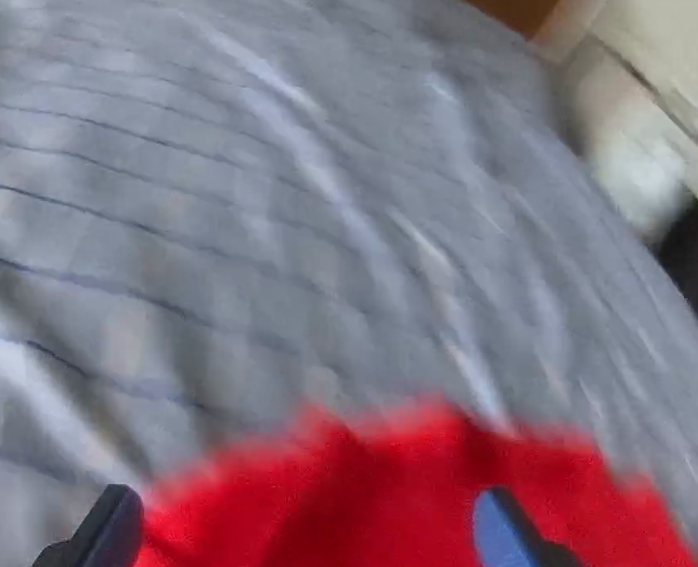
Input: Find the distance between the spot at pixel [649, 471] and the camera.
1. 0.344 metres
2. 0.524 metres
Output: 1. 0.344 metres
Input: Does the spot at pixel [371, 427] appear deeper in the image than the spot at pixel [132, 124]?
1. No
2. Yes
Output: 1. No
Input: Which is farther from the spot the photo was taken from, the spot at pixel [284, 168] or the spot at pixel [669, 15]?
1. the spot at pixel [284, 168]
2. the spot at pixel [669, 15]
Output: 2. the spot at pixel [669, 15]
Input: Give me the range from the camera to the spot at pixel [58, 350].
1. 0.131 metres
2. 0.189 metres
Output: 2. 0.189 metres
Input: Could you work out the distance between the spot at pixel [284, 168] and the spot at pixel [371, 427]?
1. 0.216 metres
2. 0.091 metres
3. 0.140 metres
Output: 1. 0.216 metres
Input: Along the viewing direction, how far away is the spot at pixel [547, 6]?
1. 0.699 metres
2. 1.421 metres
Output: 2. 1.421 metres
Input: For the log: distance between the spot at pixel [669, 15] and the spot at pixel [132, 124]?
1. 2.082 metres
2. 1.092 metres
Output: 1. 2.082 metres
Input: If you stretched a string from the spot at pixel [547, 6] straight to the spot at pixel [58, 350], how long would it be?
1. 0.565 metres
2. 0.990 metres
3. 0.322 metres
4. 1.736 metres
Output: 4. 1.736 metres
